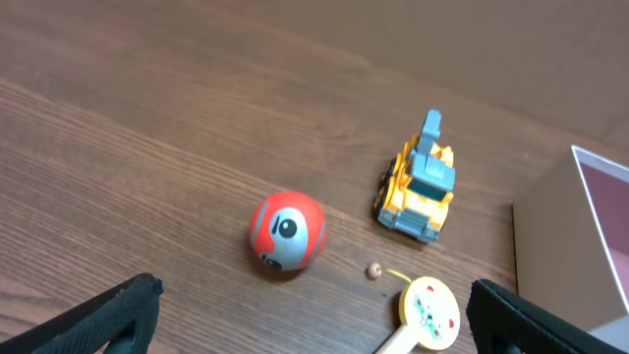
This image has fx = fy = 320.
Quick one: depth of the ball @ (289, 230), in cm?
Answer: ~21.6 cm
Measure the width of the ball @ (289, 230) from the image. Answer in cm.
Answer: ~5.5 cm
